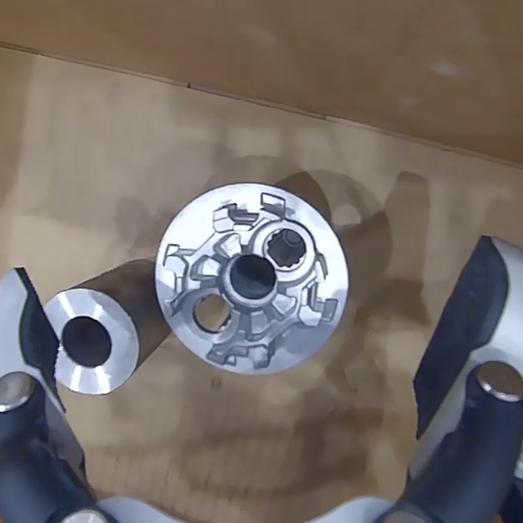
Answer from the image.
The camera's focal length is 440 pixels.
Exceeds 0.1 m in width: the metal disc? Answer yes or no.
No.
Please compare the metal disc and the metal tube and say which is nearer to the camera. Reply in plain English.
Weighing the metal disc against the metal tube for camera distance, the nearer is the metal disc.
